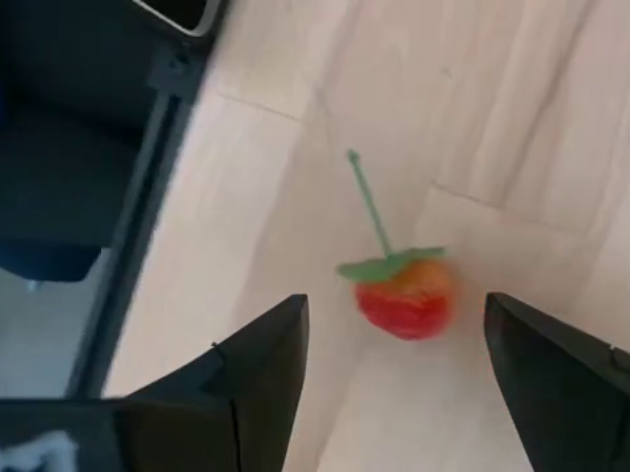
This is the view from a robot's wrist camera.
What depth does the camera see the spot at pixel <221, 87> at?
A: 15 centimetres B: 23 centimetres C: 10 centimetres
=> A
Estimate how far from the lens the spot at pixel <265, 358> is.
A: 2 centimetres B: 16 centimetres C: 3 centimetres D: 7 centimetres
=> D
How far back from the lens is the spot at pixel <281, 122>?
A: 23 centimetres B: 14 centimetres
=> B
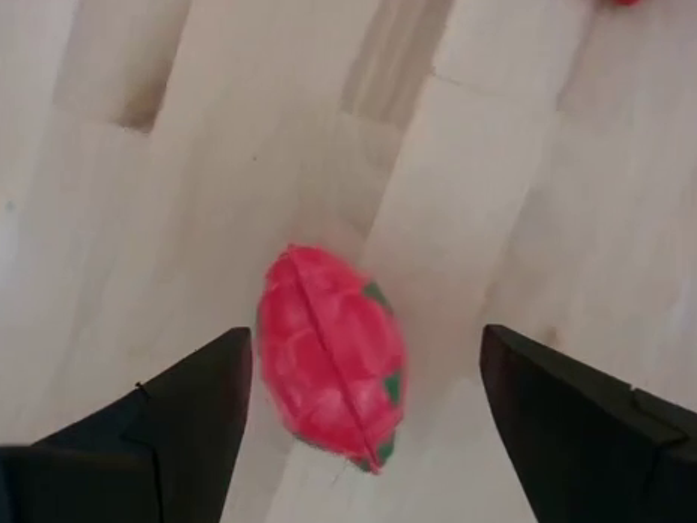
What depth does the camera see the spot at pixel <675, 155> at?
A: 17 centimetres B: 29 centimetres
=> A
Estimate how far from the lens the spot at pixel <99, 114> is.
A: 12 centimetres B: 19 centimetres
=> B
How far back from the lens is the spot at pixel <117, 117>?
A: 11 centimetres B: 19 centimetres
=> B
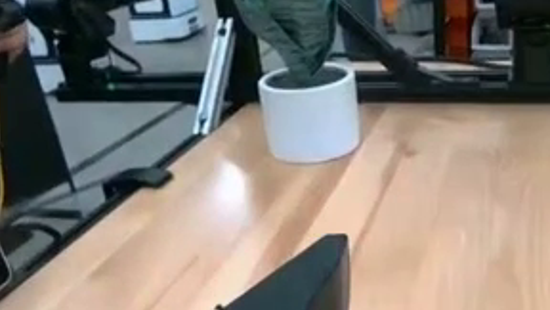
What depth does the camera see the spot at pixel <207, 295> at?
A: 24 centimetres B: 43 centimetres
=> B
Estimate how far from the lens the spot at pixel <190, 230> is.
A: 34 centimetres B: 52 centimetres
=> B
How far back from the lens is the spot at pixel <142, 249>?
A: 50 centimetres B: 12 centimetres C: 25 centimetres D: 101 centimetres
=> A
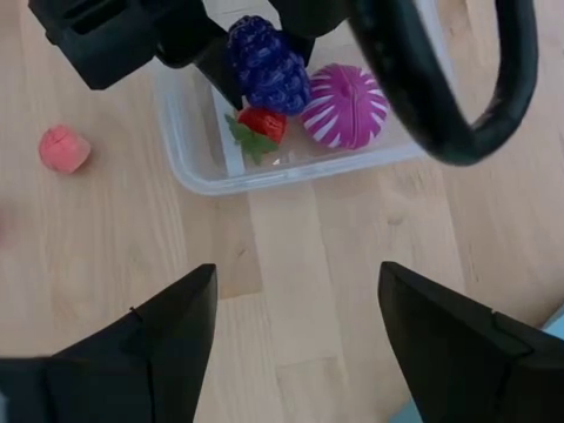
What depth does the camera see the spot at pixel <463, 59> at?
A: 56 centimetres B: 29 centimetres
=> B
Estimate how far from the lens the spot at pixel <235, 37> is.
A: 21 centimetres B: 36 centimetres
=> A
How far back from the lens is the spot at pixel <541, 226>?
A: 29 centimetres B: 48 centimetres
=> A
